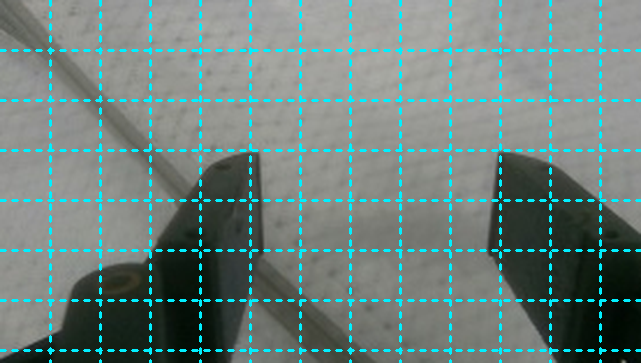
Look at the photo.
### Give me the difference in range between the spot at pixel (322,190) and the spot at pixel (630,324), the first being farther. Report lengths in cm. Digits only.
7.4

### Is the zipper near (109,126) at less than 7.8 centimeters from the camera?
no

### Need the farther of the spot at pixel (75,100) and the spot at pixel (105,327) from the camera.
spot at pixel (75,100)

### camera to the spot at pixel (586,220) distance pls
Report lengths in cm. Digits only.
7.7

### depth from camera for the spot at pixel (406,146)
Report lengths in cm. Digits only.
15.8

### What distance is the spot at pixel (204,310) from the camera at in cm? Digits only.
7.9

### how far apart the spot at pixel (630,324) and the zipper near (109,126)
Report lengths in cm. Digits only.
15.2

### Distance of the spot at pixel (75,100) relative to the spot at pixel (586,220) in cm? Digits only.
15.7

